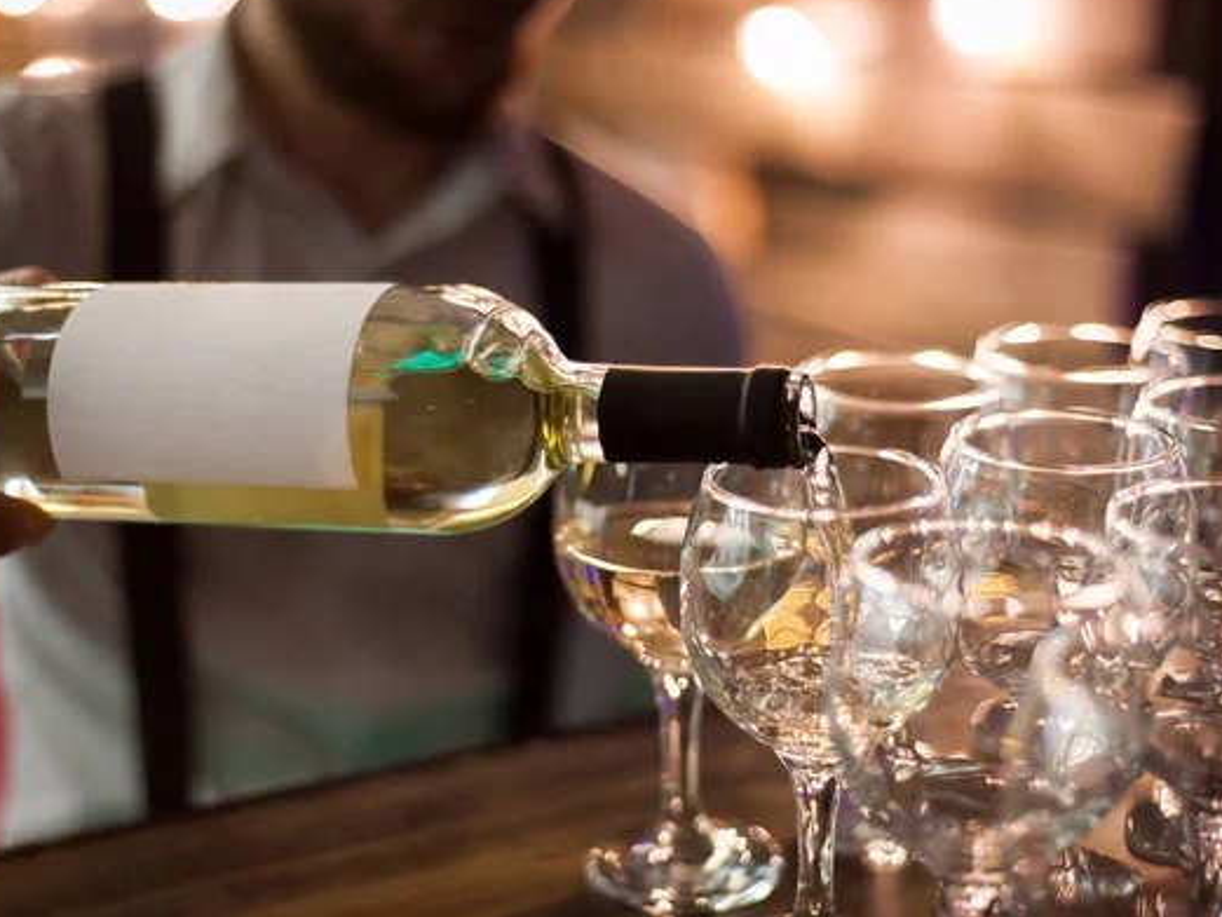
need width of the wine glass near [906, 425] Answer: 6.3 cm or so.
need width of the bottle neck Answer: 2.6 cm or so.
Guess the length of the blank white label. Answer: About 9.1 cm.
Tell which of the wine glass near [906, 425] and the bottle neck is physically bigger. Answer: the wine glass
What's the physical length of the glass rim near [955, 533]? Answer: Looks like 7.0 cm.
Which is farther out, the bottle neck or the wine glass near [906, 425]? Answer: The wine glass is deeper.
